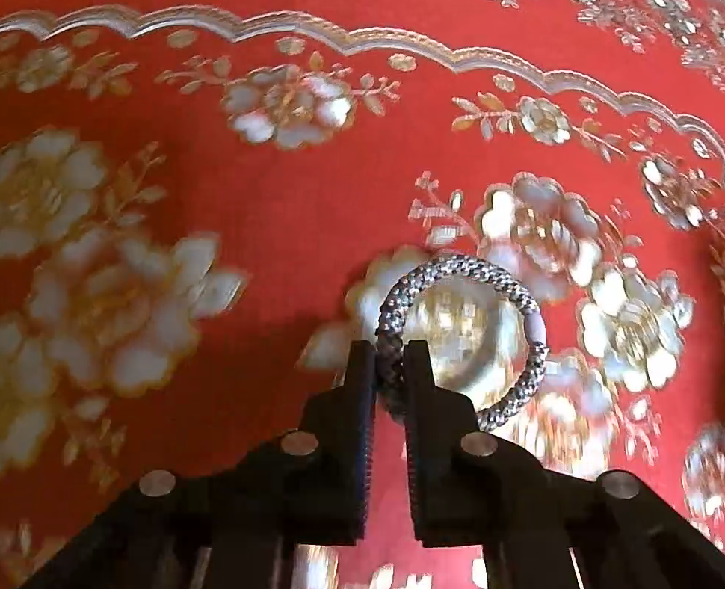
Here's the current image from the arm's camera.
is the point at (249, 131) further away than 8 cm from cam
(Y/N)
Y.
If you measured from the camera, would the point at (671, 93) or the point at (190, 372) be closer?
The point at (190, 372).
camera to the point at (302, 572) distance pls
12.6 cm.
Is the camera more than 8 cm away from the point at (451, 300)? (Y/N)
Y.
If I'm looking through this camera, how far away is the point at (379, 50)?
18.7 cm.
